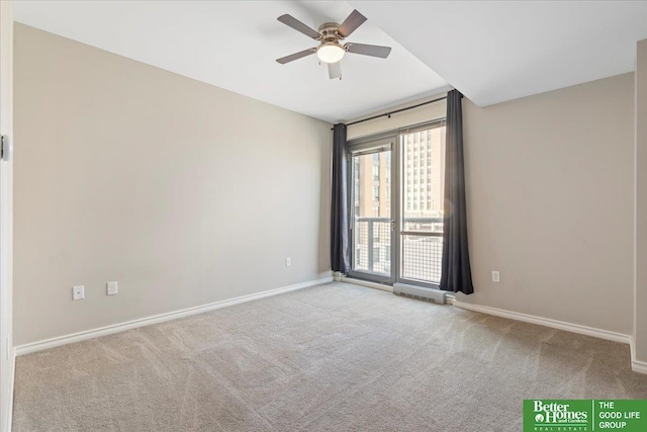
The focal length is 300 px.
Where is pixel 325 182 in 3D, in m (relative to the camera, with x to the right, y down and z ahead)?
(0.02, -0.54, 4.91)

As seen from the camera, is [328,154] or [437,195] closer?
[437,195]

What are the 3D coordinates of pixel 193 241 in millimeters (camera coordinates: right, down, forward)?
(-1462, 284, 3408)

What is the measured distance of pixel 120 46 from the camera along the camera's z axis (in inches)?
108

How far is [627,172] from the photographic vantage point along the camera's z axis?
2.61 meters

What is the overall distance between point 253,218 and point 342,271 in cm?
171

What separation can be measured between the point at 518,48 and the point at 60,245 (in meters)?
3.99

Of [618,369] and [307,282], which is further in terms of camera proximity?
[307,282]

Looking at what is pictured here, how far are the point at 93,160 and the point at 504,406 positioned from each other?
3.66 meters

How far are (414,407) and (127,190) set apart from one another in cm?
302

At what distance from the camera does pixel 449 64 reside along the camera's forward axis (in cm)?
248

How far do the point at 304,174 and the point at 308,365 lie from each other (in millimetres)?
2958

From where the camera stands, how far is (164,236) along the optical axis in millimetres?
3189

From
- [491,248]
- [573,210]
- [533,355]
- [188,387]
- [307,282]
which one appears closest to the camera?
[188,387]

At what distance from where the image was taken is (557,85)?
9.36 feet

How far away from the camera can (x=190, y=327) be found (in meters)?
2.98

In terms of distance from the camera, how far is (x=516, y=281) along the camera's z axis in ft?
10.6

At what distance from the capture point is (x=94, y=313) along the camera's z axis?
2750 millimetres

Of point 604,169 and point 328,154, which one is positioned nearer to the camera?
point 604,169

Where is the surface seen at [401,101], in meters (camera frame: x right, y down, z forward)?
(1.05, -1.53, 4.07)

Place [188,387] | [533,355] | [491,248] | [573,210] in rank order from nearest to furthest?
[188,387], [533,355], [573,210], [491,248]

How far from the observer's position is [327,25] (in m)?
2.38

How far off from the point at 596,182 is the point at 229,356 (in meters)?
3.52
